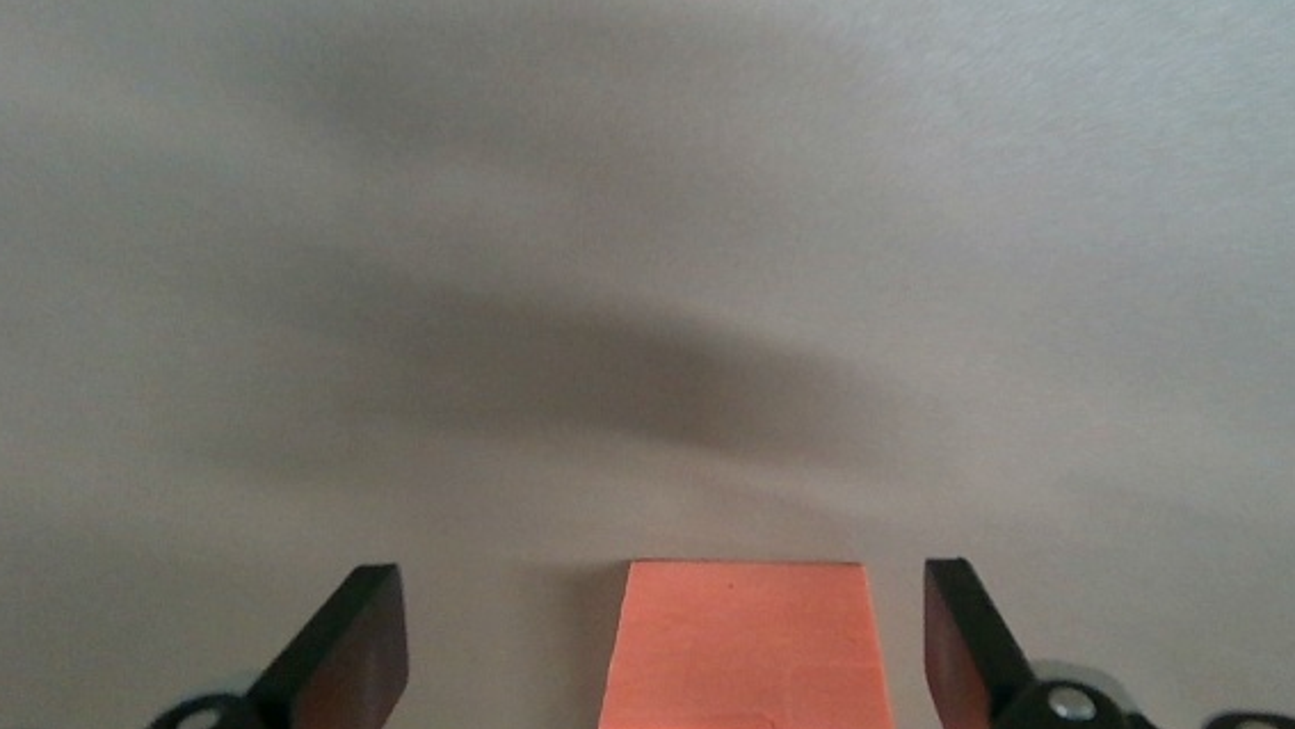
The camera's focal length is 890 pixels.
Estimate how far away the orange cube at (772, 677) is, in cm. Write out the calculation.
Actual size ≈ 6.0 cm
Edge pixels: (608, 677), (885, 677)
Size in pixels = 885 - 608 = 277 px
Depth = focal length × actual size / size in pixels = 890 × 6.0 / 277 = 19.3 cm
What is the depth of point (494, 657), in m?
0.244
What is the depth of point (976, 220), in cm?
20.6
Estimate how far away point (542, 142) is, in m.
0.204
